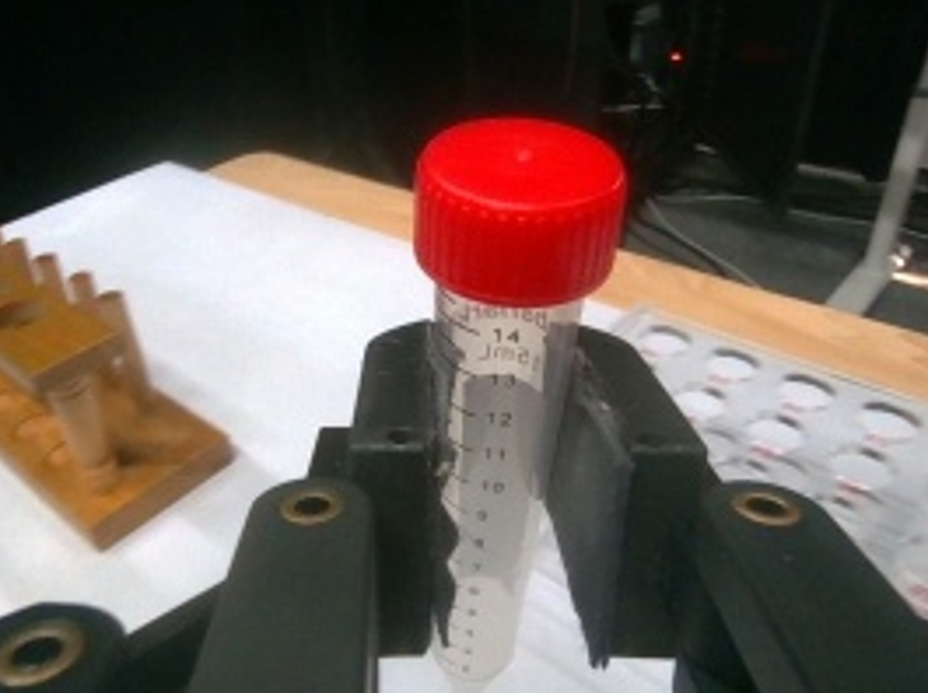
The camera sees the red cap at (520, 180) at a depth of 6 centimeters.
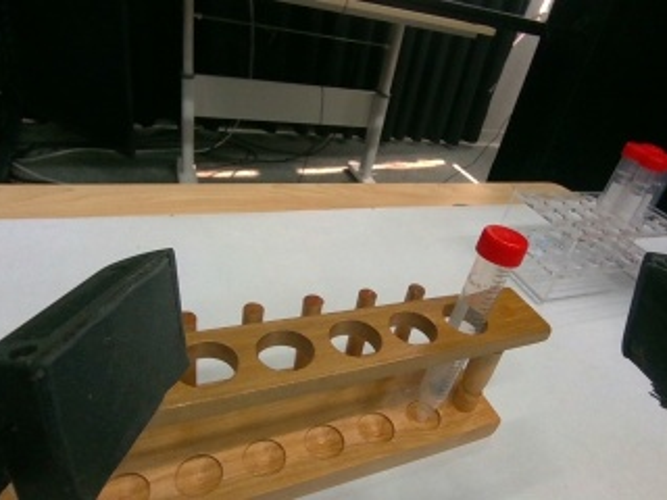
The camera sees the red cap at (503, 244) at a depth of 19 centimeters.
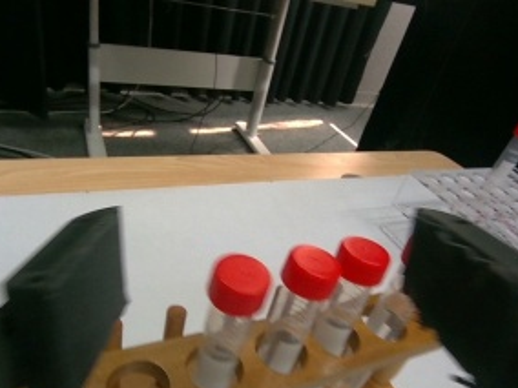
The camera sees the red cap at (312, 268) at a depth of 14 centimeters.
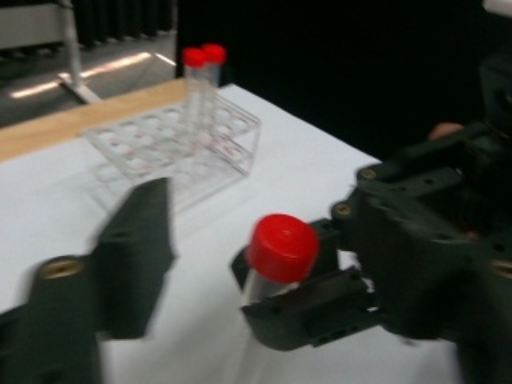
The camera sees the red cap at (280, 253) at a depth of 10 centimeters.
